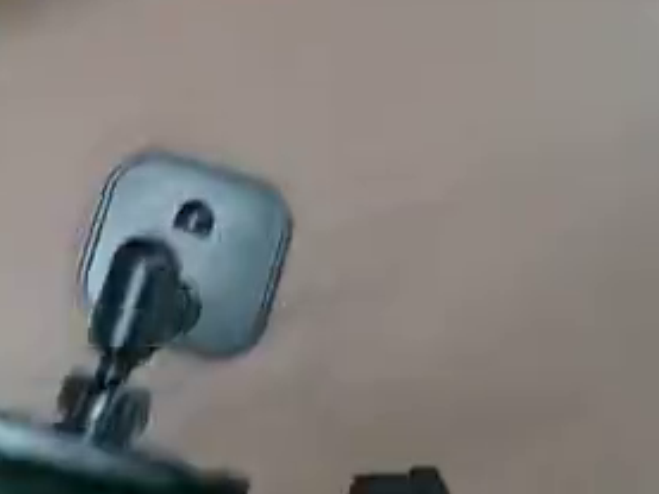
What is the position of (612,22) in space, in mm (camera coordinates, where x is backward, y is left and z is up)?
(-673, -200, 161)

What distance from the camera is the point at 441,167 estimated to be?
0.641 metres

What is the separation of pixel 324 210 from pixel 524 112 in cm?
15.8

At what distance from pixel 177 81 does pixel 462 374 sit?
27.5cm

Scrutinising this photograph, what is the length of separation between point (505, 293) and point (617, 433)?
0.384ft

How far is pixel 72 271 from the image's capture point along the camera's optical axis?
0.594 m

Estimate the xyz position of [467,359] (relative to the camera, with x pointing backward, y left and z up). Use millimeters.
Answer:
(-628, -90, -74)

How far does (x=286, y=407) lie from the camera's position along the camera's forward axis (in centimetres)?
60.6

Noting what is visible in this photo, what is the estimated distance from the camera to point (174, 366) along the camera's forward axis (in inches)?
23.52

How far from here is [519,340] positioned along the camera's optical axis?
635 millimetres

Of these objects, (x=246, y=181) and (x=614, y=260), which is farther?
(x=614, y=260)

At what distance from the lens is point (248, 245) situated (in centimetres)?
59.5

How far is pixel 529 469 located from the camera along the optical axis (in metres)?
0.626

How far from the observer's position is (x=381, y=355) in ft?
2.033

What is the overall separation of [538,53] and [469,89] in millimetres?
57

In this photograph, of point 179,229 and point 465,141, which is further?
point 465,141

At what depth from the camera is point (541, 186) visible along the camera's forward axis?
25.60 inches

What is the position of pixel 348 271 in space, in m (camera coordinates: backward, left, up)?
(-0.623, -0.011, -0.016)

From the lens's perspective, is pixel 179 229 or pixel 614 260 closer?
pixel 179 229

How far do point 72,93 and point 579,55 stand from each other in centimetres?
35.6

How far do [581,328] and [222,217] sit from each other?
0.253 meters
